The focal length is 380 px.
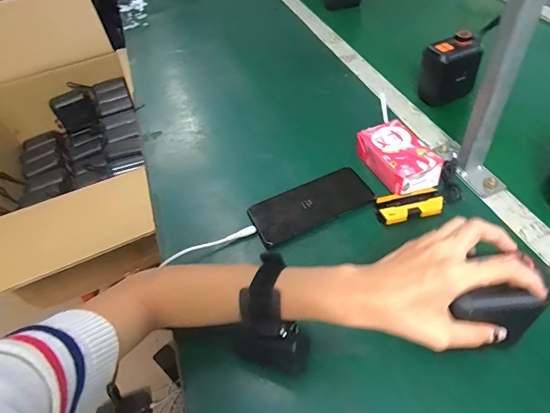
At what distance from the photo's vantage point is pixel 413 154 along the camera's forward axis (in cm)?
47.4

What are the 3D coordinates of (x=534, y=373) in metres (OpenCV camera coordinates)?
(0.245, 0.158, 0.341)

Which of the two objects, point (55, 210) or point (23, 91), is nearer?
point (55, 210)

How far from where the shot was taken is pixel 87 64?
1053 millimetres

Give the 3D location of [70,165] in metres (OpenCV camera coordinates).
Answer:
(-0.528, -0.107, 1.050)

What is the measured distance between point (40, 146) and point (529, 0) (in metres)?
1.134

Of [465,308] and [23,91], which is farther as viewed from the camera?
[23,91]

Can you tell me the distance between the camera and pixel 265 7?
0.972 m

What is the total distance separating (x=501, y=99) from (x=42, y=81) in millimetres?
1092

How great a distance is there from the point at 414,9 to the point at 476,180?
760mm

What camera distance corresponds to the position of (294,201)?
499mm

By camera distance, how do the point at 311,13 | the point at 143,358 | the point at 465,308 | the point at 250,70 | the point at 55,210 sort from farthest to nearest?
the point at 143,358
the point at 311,13
the point at 250,70
the point at 55,210
the point at 465,308

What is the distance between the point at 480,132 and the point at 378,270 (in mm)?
256

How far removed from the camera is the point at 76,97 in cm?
106.6

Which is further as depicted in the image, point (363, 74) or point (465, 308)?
point (363, 74)

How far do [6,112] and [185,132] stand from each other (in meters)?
0.707

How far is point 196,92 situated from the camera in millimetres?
741

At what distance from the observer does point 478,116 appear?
429 millimetres

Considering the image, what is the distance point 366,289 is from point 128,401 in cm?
110.3

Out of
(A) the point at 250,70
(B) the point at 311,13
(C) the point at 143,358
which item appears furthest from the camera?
(C) the point at 143,358

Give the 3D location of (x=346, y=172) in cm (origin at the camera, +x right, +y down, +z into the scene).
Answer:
(9.9, -4.6, 51.8)

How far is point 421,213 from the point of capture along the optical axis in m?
0.448

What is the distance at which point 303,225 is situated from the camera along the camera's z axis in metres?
0.477
